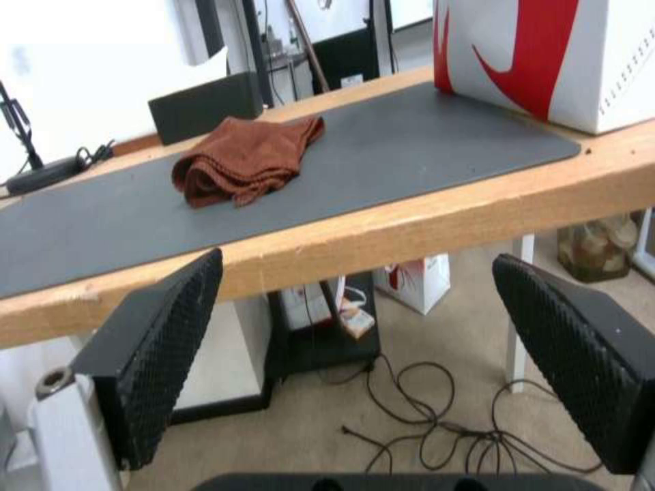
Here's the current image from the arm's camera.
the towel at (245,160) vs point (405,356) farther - point (405,356)
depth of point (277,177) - 0.353 meters
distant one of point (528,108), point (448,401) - point (448,401)
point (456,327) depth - 1.312 meters
